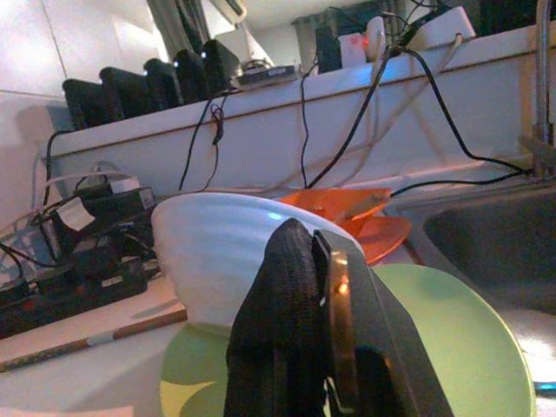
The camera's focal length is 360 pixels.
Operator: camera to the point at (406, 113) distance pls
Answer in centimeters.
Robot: roughly 58.8cm
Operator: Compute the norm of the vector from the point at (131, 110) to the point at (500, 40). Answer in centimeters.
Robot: roughly 67.0cm
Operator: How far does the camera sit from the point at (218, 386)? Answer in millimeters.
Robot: roughly 226mm
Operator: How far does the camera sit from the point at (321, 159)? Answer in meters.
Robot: roughly 0.621m
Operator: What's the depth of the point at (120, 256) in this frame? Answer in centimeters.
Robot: roughly 56.7cm
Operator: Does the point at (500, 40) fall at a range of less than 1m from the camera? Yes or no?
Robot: yes
